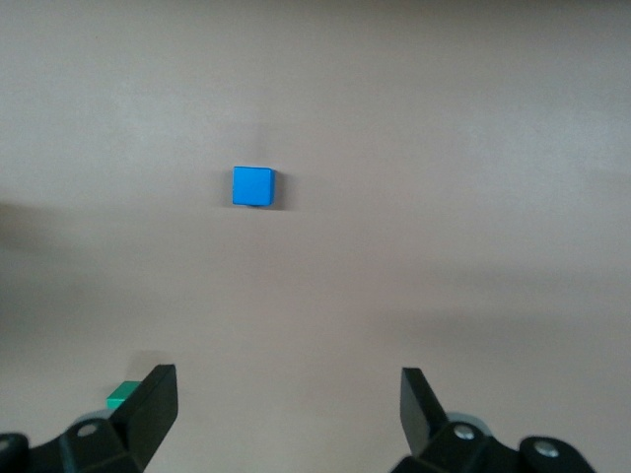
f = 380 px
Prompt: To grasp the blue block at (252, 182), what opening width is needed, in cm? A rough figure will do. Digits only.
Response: 5

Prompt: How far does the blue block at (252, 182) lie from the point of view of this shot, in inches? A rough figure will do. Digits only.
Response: 19

